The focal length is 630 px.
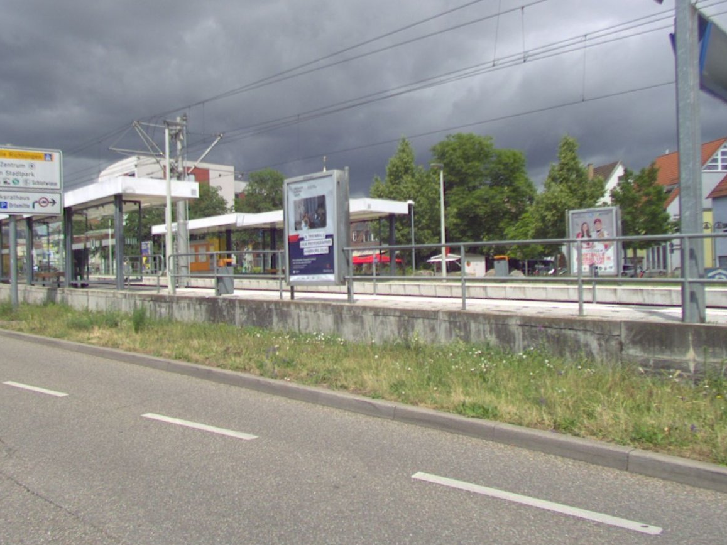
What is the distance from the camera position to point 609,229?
1840cm

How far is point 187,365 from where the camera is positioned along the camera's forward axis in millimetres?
8720

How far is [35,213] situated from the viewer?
17.4 metres

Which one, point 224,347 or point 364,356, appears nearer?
point 364,356

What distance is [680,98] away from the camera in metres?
7.03

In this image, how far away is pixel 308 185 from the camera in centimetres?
1066

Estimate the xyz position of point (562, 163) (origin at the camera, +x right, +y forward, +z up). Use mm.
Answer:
(8316, 27705, 4501)

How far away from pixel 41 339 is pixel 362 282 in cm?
723

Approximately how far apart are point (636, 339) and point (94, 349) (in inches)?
342

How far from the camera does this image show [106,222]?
61.9 ft

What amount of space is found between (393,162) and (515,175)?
97.4ft

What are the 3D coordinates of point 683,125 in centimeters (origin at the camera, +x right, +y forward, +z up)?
(329, 691, 149)

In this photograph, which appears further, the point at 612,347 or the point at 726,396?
the point at 612,347

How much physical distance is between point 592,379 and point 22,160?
16.5 m

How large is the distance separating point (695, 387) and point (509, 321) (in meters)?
2.27

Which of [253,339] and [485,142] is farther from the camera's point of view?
[485,142]

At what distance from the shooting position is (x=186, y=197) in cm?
1666

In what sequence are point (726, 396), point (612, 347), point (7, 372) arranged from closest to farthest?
point (726, 396)
point (612, 347)
point (7, 372)

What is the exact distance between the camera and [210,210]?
46958 millimetres

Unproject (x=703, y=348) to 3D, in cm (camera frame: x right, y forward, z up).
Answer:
(333, 665, -73)

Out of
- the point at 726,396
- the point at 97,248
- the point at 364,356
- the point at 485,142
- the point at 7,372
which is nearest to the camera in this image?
the point at 726,396

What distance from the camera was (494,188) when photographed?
6110 centimetres

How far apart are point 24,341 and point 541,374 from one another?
10216mm
